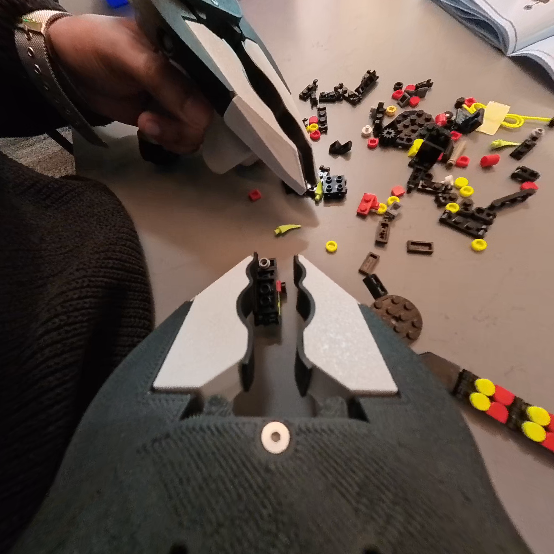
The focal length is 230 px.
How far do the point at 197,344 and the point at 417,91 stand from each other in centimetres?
26.6

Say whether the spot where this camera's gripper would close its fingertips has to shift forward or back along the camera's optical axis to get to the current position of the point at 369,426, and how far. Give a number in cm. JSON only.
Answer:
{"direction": "back", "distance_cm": 10.1}

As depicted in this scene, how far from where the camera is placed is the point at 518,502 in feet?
0.371

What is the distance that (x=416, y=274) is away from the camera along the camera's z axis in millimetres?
156

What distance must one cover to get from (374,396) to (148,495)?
0.177 ft

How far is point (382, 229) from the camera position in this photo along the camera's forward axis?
0.543ft

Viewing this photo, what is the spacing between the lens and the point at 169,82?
0.450 feet

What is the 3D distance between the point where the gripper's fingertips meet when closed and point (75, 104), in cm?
19.2

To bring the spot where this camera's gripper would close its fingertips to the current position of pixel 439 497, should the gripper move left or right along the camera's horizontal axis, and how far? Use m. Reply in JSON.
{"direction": "right", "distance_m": 0.029}

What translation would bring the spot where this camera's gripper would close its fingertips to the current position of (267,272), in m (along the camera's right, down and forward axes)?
(-0.006, 0.011, 0.006)

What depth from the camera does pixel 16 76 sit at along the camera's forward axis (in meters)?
0.169

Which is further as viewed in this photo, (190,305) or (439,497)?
(190,305)

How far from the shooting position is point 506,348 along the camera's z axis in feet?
0.443

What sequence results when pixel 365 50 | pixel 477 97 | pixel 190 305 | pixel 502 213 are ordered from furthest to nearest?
pixel 365 50, pixel 477 97, pixel 502 213, pixel 190 305

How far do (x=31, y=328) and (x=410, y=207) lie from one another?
245 millimetres

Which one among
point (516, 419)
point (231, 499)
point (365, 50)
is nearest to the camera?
point (231, 499)

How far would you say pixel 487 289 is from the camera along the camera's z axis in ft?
0.482

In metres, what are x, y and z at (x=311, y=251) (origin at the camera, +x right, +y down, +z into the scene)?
(0.025, -0.019, 0.172)

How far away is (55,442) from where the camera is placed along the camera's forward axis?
108 mm

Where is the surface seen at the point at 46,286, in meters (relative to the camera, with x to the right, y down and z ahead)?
(-0.133, 0.006, 0.134)

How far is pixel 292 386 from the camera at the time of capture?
0.472 ft

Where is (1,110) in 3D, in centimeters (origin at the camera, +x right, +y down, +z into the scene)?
(-21.9, -13.2, 18.4)

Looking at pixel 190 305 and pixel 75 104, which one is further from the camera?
pixel 75 104

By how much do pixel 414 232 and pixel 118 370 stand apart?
0.604 ft

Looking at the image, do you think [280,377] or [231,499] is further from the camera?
[280,377]

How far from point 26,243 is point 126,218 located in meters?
0.061

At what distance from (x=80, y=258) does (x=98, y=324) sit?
46mm
